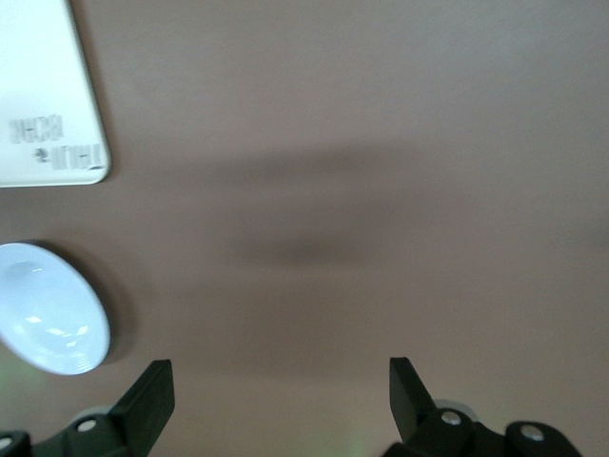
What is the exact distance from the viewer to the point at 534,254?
1.199 ft

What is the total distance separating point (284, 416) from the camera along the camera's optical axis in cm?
53.0

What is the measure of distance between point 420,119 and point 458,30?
3.10 inches

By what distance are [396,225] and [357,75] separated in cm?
15.5

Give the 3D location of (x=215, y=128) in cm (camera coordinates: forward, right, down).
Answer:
(40.3, -10.0, -11.2)

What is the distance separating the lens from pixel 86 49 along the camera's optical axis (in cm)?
41.0

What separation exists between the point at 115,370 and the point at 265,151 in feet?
1.478

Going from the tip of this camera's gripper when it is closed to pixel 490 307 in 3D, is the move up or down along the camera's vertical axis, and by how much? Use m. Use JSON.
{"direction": "down", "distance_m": 0.024}

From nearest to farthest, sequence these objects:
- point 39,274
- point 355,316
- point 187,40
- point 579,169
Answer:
point 579,169
point 187,40
point 355,316
point 39,274

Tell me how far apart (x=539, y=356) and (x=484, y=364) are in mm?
56

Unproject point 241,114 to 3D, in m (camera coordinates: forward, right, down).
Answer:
(0.391, -0.070, -0.123)

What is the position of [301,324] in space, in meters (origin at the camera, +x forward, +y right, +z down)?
(0.466, -0.007, 0.119)

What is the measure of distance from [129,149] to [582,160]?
0.475 m

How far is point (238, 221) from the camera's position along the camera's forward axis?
0.436m

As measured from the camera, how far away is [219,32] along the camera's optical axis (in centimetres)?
36.7

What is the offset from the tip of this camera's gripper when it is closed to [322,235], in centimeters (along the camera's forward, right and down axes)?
(25.2, 2.8, -5.3)

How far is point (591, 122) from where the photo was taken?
12.42 inches

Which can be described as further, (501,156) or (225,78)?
(225,78)

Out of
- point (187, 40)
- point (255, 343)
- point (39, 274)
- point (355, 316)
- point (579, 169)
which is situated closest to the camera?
point (579, 169)

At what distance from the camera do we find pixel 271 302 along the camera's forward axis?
1.526 feet

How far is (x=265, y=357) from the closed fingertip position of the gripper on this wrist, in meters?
0.357

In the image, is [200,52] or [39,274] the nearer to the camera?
[200,52]

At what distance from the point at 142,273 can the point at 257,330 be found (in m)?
0.177

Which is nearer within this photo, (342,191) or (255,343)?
(342,191)

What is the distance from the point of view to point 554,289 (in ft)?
1.222

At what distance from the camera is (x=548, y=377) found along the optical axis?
407 mm

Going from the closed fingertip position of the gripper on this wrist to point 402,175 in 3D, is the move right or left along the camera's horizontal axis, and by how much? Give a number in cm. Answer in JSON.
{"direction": "right", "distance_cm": 10.8}
